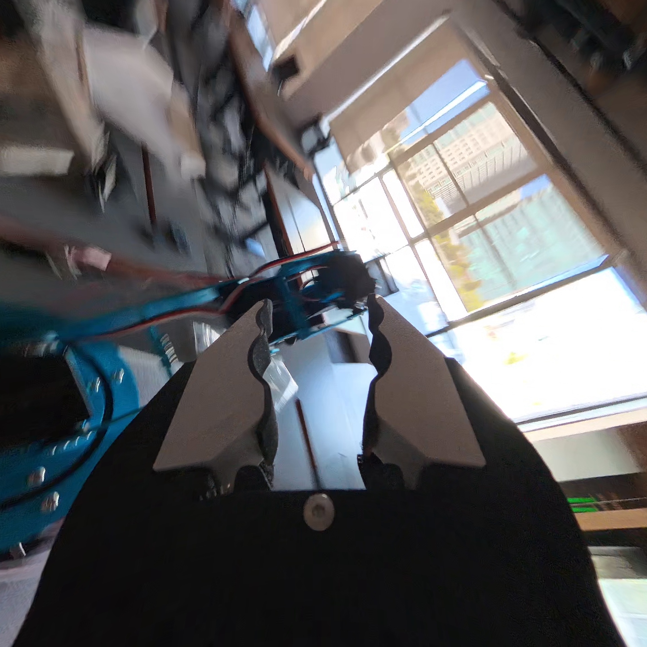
depth from camera for the spot at (247, 335)
(A) 0.7ft
(B) 0.3ft
(C) 0.2ft
Answer: B
depth from camera for the spot at (460, 384)
(A) 0.5ft
(B) 0.1ft
(C) 0.3ft
Answer: C
depth from camera for the spot at (54, 348)
(A) 0.9ft
(B) 1.7ft
(C) 0.5ft
(D) 0.2ft
Answer: C
depth from camera for the spot at (393, 139)
(A) 19.9ft
(B) 12.5ft
Answer: B
depth from camera for the spot at (635, 457)
(A) 3.7ft
(B) 13.7ft
(C) 26.6ft
(D) 7.1ft
Answer: D
depth from camera for the spot at (340, 99)
(A) 8.6ft
(B) 3.6ft
(C) 5.5ft
(D) 13.3ft
Answer: D
